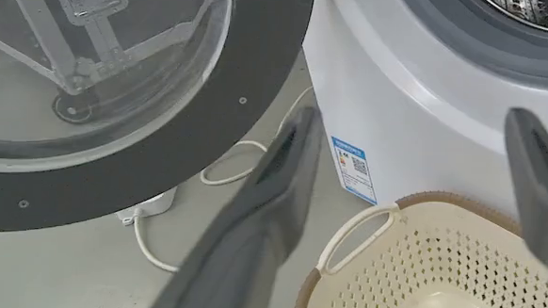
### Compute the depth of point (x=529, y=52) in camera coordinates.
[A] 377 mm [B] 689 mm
A

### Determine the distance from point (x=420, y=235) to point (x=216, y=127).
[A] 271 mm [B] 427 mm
A

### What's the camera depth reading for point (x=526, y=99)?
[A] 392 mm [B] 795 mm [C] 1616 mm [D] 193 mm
A

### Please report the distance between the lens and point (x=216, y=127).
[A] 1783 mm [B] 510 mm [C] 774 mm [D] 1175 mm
B

